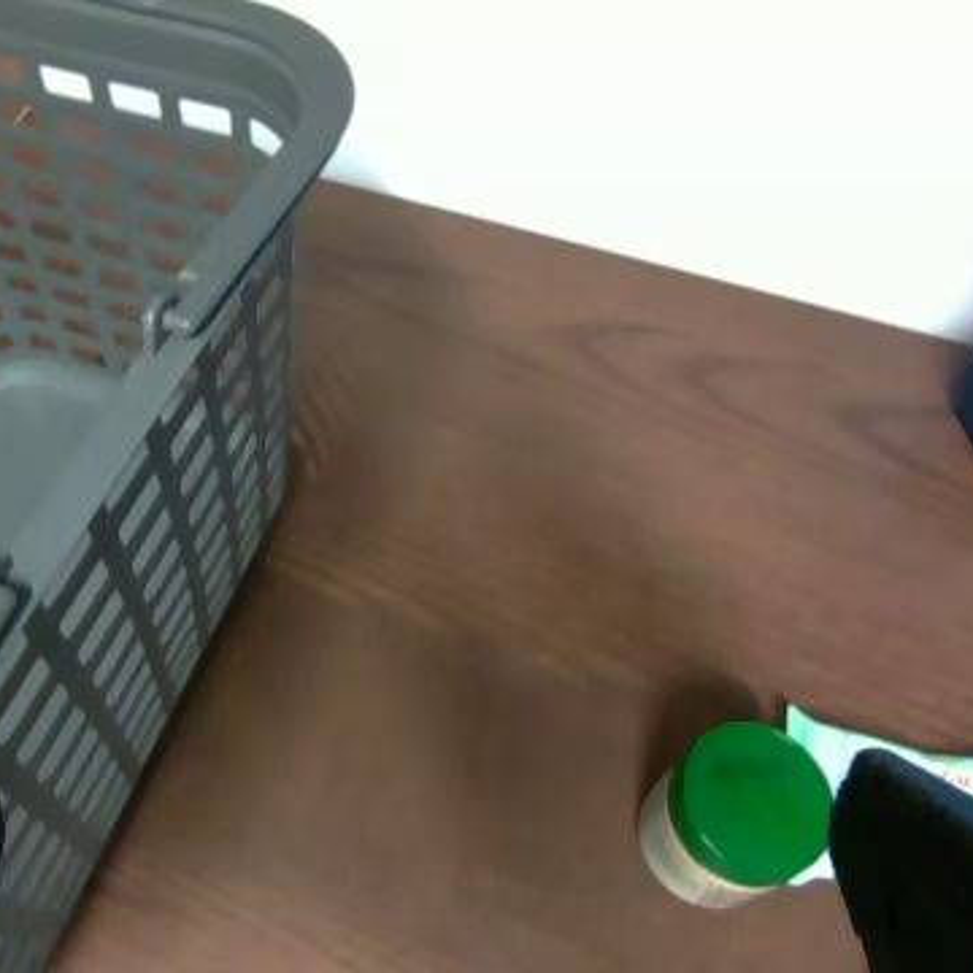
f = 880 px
From the wrist camera view, how far is the green-lidded jar from the fingertips? Tell me briefly.

32.9 centimetres, roughly.

